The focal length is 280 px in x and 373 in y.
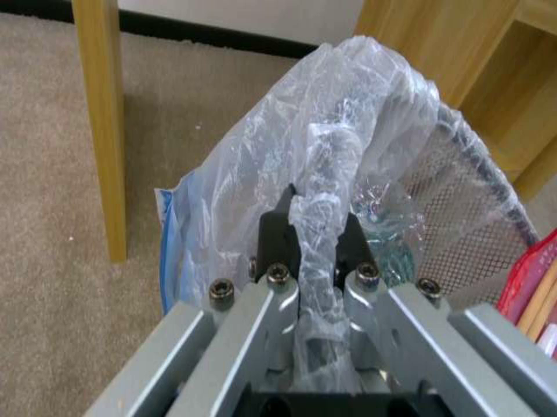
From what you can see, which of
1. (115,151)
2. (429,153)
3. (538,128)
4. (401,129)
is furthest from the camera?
(538,128)

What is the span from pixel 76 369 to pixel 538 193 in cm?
133.6

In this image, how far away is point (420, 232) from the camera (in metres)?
0.208

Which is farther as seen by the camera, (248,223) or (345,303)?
(248,223)

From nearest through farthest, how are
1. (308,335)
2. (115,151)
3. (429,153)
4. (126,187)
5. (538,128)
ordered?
(308,335) → (429,153) → (115,151) → (126,187) → (538,128)

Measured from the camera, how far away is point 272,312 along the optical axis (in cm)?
8.2

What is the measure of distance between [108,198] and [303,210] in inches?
15.01

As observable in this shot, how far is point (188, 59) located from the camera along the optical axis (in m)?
0.876

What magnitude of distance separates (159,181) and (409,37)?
2.055 feet

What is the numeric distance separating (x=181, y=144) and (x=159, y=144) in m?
0.047

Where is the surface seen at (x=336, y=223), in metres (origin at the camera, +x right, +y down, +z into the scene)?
(0.022, 0.004, 0.106)

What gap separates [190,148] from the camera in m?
0.663

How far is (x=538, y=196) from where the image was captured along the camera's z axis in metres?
0.977

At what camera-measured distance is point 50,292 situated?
0.407 meters

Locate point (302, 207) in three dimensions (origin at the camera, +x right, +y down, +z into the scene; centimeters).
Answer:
(0.9, 0.0, 10.7)

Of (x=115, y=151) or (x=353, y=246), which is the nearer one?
(x=353, y=246)

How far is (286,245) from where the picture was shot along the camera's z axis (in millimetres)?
103

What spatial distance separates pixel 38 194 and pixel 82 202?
0.216 ft

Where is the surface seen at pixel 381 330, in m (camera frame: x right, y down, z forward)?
(0.031, 0.028, 0.086)

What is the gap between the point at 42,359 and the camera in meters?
0.363

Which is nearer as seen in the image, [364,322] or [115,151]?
[364,322]

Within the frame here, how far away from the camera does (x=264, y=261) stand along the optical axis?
0.321 feet

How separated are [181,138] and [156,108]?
10.3 cm
